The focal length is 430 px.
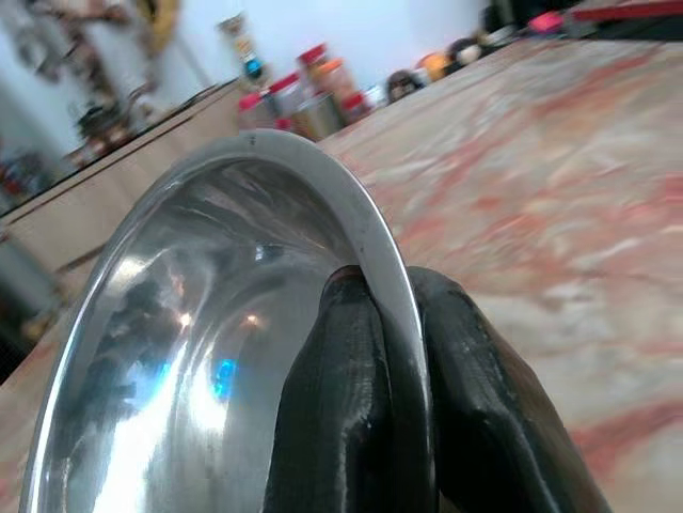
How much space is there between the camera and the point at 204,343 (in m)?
0.168

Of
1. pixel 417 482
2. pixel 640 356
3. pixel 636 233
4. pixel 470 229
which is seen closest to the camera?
pixel 417 482

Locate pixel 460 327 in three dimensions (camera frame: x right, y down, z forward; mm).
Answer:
(18, 12, 66)

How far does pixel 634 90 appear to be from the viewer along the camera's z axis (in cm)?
39.9

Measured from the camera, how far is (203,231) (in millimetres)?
160

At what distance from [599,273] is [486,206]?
0.404 feet

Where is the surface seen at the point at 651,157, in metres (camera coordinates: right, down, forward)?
(0.218, -0.065, 0.298)

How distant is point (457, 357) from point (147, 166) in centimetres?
110.1

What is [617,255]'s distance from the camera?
0.776ft

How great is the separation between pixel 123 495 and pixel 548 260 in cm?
24.3

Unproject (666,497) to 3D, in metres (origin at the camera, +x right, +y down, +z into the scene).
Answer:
(0.106, 0.080, 0.139)

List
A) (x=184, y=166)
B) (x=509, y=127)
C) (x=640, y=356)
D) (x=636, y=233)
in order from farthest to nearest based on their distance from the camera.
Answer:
(x=509, y=127)
(x=636, y=233)
(x=640, y=356)
(x=184, y=166)

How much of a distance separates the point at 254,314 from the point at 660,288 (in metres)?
0.194

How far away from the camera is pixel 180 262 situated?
16.7cm

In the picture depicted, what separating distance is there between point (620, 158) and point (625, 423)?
22.4 cm

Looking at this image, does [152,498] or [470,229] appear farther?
[470,229]

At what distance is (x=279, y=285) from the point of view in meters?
0.151

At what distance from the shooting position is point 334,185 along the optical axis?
92mm

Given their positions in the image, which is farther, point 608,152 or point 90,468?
point 608,152

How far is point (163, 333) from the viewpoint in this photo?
0.171 meters

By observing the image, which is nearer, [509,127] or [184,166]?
[184,166]

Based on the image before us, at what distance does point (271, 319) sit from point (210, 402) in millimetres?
41

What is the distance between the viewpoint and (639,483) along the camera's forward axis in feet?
0.477
